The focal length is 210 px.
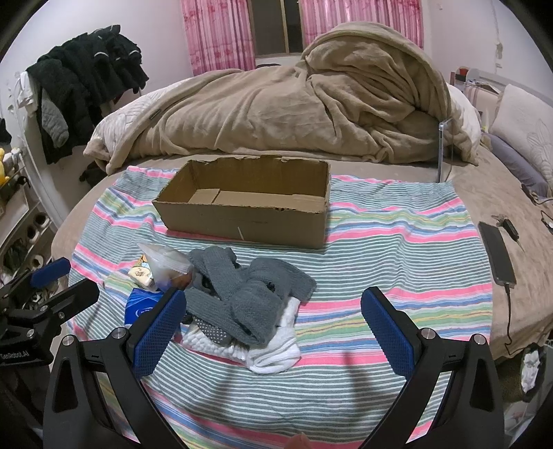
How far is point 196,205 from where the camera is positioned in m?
0.266

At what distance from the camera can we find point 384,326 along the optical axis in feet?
0.259

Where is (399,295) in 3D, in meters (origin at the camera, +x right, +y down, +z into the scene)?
(0.147, 0.081, 0.208)

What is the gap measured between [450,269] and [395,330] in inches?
10.31

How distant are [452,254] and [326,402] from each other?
0.279m

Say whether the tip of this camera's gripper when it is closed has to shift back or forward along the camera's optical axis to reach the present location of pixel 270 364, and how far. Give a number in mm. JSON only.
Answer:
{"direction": "forward", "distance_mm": 31}

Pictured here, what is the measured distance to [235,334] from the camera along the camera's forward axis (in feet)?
0.543

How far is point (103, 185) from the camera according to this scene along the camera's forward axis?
22.21 inches

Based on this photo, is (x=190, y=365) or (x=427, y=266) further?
(x=427, y=266)

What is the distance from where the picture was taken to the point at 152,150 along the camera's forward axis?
24.19 inches

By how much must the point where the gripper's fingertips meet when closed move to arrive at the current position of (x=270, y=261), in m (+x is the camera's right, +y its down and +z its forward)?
(-0.005, 0.002, 0.101)

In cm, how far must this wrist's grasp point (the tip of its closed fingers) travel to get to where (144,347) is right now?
8.6

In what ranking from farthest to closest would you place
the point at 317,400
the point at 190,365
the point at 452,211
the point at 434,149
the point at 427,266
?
the point at 434,149, the point at 452,211, the point at 427,266, the point at 190,365, the point at 317,400

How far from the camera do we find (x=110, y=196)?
39.5cm

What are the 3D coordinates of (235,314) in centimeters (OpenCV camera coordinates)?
(-3.2, 7.4, 16.6)

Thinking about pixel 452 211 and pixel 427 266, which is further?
pixel 452 211

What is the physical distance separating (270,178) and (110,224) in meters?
0.362

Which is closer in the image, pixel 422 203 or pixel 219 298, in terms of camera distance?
pixel 219 298

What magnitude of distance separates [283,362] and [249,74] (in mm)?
858

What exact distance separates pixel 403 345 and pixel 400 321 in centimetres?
1.4

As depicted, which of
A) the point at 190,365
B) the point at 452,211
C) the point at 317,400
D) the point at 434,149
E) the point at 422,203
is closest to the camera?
the point at 317,400

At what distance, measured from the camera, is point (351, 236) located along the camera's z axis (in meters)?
0.277

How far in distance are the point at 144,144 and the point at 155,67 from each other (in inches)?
85.42

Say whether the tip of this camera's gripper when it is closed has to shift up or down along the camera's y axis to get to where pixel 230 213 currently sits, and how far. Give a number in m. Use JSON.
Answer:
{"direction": "up", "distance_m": 0.052}

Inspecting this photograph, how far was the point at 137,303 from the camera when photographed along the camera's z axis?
0.622 ft

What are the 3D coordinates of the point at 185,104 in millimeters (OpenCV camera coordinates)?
(-294, -406, 585)

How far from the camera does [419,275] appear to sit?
0.233m
